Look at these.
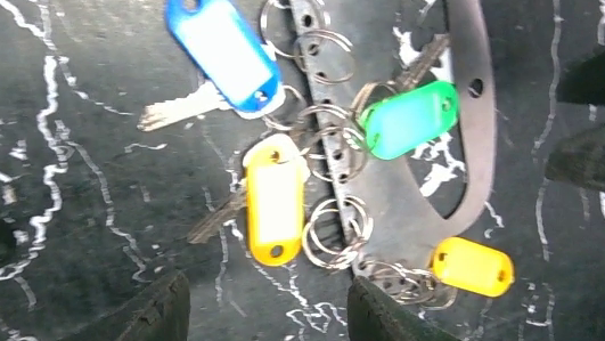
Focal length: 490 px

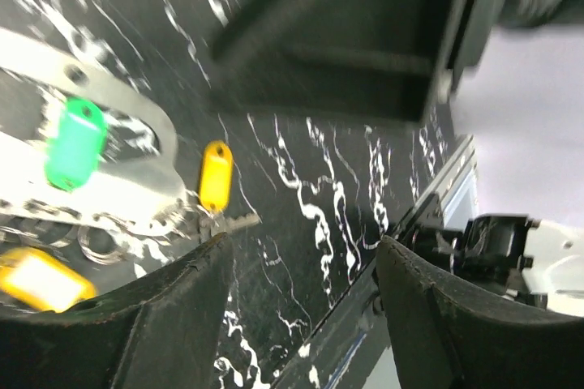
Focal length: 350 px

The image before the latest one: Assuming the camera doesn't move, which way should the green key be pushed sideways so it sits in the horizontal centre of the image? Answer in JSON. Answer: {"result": "left"}
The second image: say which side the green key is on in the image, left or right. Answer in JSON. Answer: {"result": "left"}
